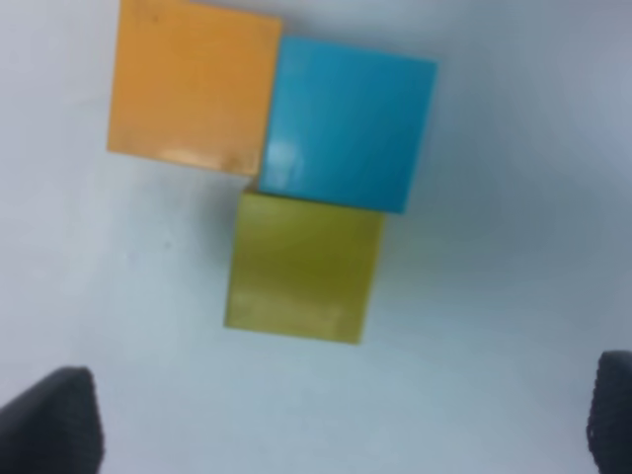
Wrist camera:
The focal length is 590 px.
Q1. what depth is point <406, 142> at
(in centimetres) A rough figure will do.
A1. ~15 centimetres

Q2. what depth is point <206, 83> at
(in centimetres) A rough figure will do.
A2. ~15 centimetres

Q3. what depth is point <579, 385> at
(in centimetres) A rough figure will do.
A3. ~20 centimetres

